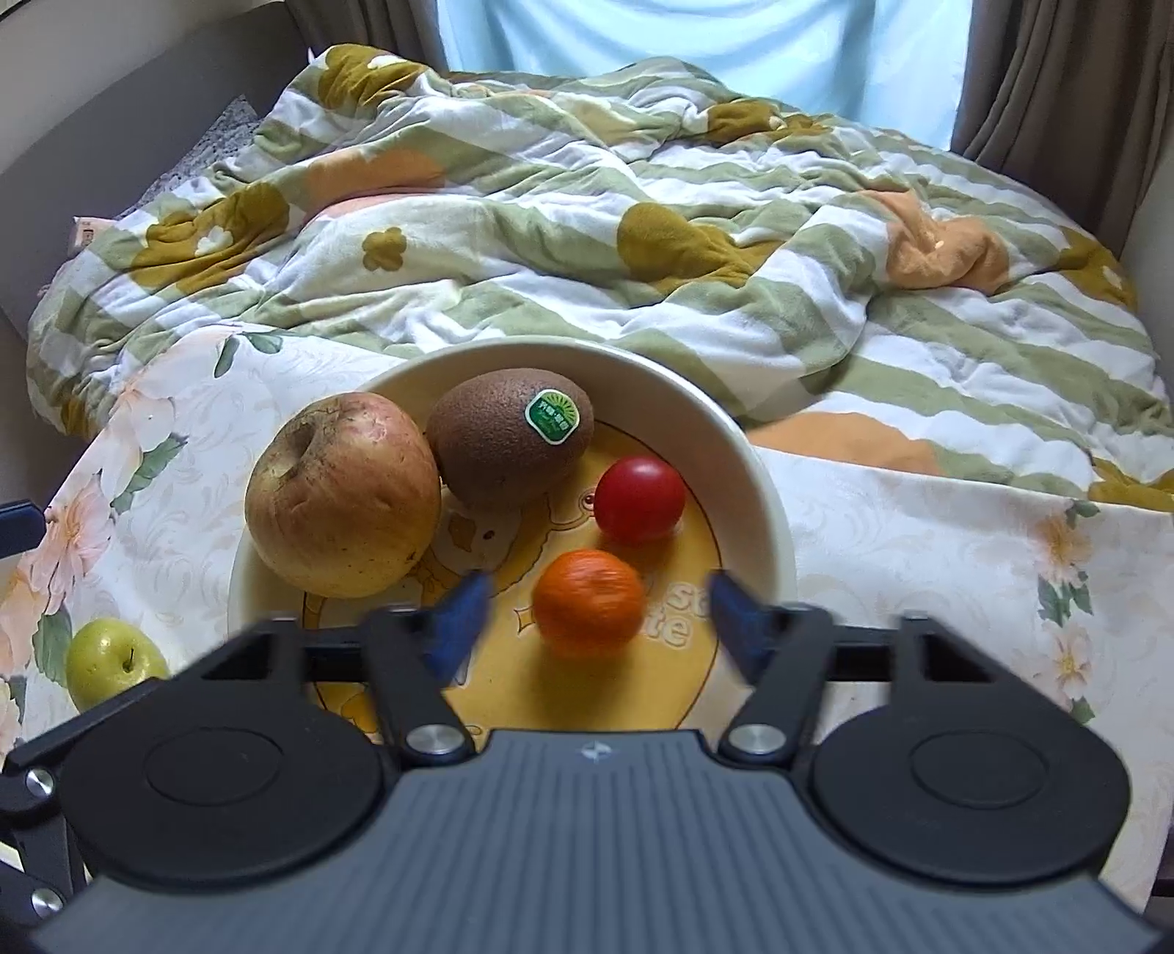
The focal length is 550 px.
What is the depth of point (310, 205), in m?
0.725
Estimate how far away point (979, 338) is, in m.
0.499
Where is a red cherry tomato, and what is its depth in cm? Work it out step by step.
Location: (640, 498)
Endpoints: (624, 545), (653, 457)
Span in the image = √((653 − 624)² + (545 − 457)²) = 93 px
True span ≈ 3.2 cm
Depth = focal length × true span / span in the image = 550 × 3.2 / 93 = 18.9 cm
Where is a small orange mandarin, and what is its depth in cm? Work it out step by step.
Location: (589, 600)
Endpoints: (532, 602), (646, 602)
Span in the image = 646 − 532 = 114 px
True span ≈ 3.4 cm
Depth = focal length × true span / span in the image = 550 × 3.4 / 114 = 16.4 cm
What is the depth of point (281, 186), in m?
0.714
